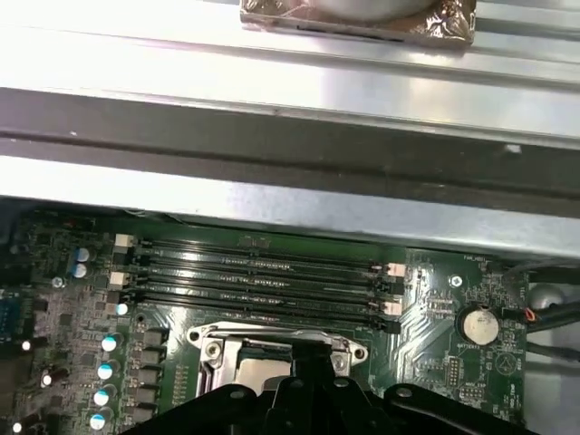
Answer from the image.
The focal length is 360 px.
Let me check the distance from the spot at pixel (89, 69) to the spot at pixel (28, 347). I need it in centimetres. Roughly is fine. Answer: ~18 cm
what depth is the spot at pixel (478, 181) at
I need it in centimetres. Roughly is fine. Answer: ~6 cm
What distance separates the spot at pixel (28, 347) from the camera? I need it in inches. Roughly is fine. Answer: ~7 in
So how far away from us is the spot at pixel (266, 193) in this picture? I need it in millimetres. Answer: ~61 mm
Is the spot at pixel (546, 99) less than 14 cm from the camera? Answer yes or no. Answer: no
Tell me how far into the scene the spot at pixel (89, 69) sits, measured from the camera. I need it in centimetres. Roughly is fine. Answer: ~24 cm
